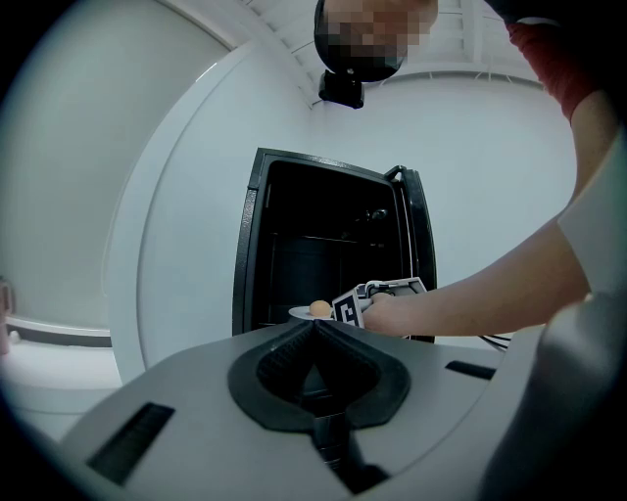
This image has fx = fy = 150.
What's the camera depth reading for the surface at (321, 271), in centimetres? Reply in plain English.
Relative to the camera, the surface at (321, 271) sits at a depth of 60.7cm.
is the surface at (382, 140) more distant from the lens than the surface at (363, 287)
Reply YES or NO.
YES.
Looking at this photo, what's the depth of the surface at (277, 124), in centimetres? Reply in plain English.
Measured from the camera, the surface at (277, 124) is 76.0cm away.
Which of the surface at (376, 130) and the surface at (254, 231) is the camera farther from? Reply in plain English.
Of the surface at (376, 130) and the surface at (254, 231), the more distant from the viewpoint is the surface at (376, 130).
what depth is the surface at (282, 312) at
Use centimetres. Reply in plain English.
The surface at (282, 312) has a depth from the camera of 54.5cm.
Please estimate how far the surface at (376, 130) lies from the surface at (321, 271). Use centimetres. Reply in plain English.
The distance of the surface at (376, 130) from the surface at (321, 271) is about 120.4cm.
